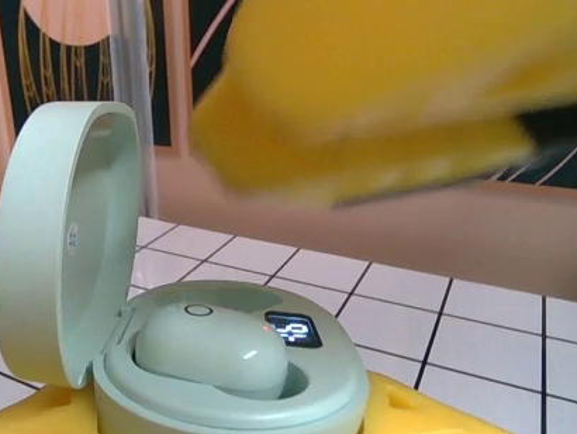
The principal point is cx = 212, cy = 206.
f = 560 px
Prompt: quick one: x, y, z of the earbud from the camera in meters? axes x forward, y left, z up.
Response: (0.071, -0.001, -0.018)

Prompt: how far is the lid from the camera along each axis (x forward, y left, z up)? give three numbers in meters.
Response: (0.061, 0.018, 0.000)

